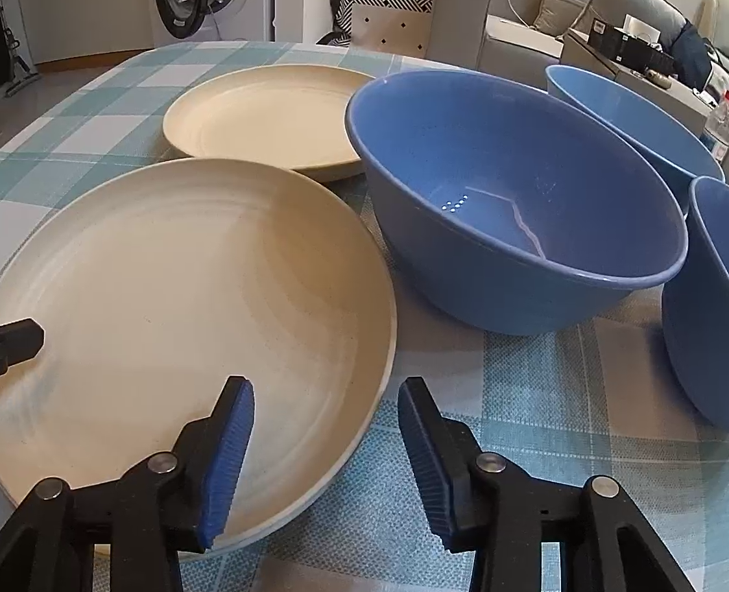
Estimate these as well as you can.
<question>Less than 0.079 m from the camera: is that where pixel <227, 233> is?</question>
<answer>No</answer>
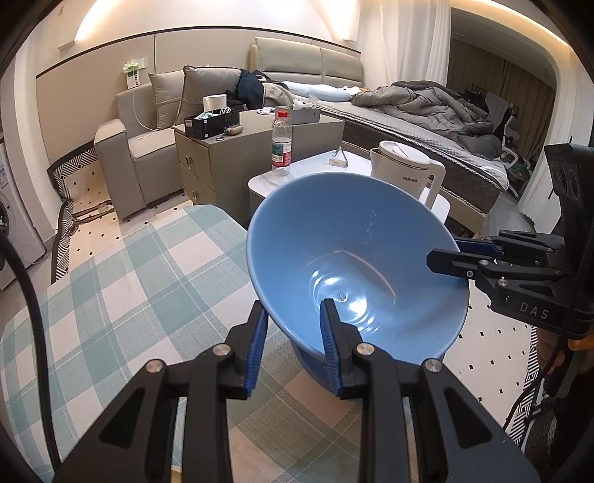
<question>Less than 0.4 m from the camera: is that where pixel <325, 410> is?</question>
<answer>Yes</answer>
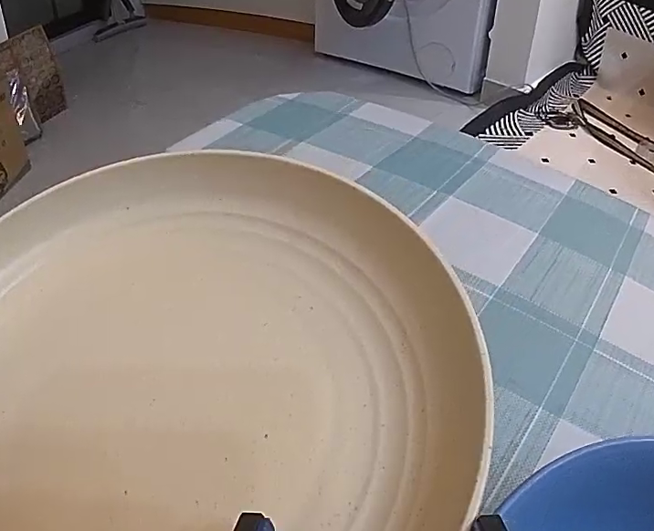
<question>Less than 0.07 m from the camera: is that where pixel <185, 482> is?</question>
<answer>No</answer>
